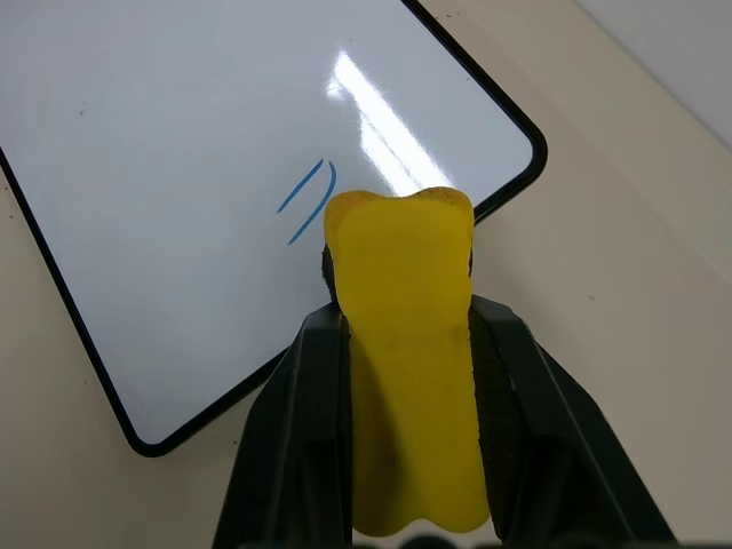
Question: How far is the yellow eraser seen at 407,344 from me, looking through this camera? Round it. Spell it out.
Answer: Nine centimetres

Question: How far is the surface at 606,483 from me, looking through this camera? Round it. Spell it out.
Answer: Six centimetres

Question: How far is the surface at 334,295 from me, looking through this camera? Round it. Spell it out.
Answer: Ten centimetres

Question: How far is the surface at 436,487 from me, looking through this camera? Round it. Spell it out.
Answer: Eight centimetres

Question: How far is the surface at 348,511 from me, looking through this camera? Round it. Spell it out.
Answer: Seven centimetres

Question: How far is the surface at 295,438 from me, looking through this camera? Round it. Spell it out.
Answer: Six centimetres

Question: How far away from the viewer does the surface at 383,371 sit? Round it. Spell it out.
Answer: Nine centimetres

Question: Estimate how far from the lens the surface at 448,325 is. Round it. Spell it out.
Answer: Nine centimetres

